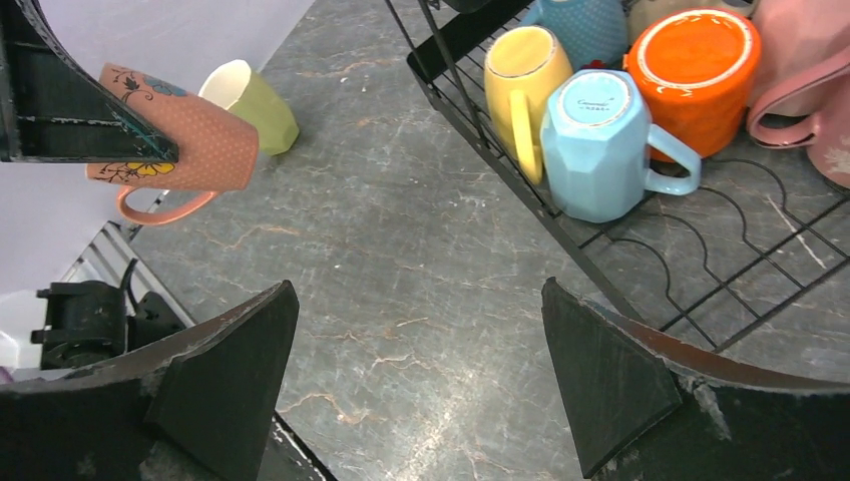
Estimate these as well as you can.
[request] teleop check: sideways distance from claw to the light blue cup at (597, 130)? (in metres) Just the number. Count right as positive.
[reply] 0.116
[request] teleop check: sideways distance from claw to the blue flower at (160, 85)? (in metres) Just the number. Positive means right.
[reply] -0.176
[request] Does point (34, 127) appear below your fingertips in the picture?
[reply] no
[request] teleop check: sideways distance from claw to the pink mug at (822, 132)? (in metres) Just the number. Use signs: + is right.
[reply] 0.283
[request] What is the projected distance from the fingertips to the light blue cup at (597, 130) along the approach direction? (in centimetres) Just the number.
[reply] 15.4
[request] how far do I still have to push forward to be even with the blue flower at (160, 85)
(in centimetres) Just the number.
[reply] 18.5
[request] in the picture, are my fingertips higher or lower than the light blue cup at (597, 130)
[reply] lower
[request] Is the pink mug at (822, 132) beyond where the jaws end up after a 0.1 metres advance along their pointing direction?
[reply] yes
